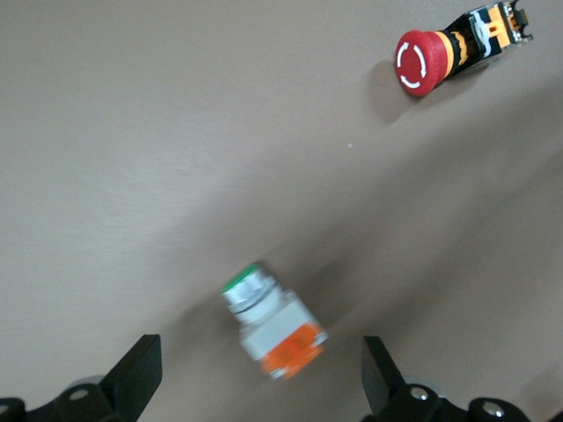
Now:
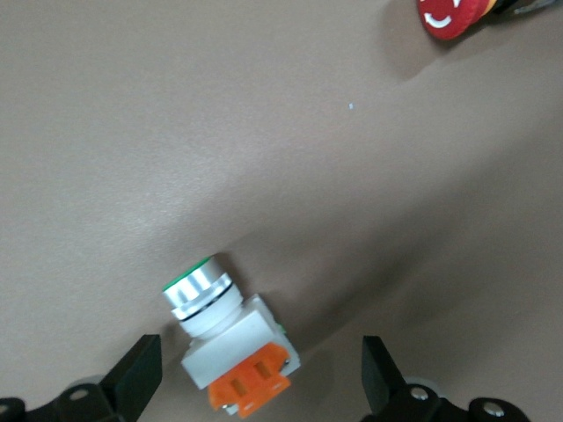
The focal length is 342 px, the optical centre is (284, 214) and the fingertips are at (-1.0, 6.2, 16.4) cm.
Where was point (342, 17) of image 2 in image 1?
[340, 79]
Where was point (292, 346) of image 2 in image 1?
[320, 324]
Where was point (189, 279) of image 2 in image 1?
[245, 282]
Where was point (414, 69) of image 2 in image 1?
[395, 116]
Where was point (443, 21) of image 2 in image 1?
[416, 83]
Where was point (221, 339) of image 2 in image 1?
[270, 324]
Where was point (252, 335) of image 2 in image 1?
[293, 319]
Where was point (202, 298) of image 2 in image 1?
[255, 295]
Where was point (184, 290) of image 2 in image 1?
[241, 291]
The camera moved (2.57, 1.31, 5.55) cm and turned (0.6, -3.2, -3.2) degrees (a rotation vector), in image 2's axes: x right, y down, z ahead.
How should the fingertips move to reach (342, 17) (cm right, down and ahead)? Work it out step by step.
Match in image 1: (340, 79)
Lens distortion: small
Without the rotation = (340, 79) rotated by (-0.6, 3.2, 3.2) degrees = (367, 86)
Parallax in y = 86 − 17 = 69 px
Pixels from centre = 86 − 214 = -128 px
Depth = (focal length × move down − pixels from centre × move ahead) / parallax = (342 × 1.31 − (-128) × 5.55) / 69 = (448.02 − (-710.4)) / 69 = 1158.42 / 69 = 16.8 cm
Right of the camera = (x − centre x) × depth / focal length = (342 − 284) × 16.8 / 342 = 2.8 cm
Down from the camera = (y − centre y) × depth / focal length = (17 − 214) × 16.8 / 342 = -9.7 cm
Offset = (right, down, depth) − fingertips = (2.8, -9.7, 16.8) − (-1.0, 6.2, 16.4) = (3.8, -15.9, 0.4) cm
Between the fingers? no
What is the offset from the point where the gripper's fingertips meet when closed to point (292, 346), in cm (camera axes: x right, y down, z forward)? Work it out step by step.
Match in image 1: (320, 324)
Lens distortion: small
Without the rotation = (320, 324) rotated by (-0.6, 3.2, 3.2) degrees = (333, 331)
Parallax in x = 333 − 292 = 41 px
Pixels from centre = 333 − 284 = 49 px
Depth = (focal length × move right − pixels from centre × move ahead) / parallax = (342 × 2.57 − 49 × 5.55) / 41 = (878.94 − 271.95) / 41 = 606.99 / 41 = 14.8 cm
Right of the camera = (x − centre x) × depth / focal length = (292 − 284) × 14.8 / 342 = 0.3 cm
Down from the camera = (y − centre y) × depth / focal length = (346 − 214) × 14.8 / 342 = 5.7 cm
Offset = (right, down, depth) − fingertips = (0.3, 5.7, 14.8) − (-1.0, 6.2, 16.4) = (1.3, -0.5, -1.6) cm
Between the fingers? yes
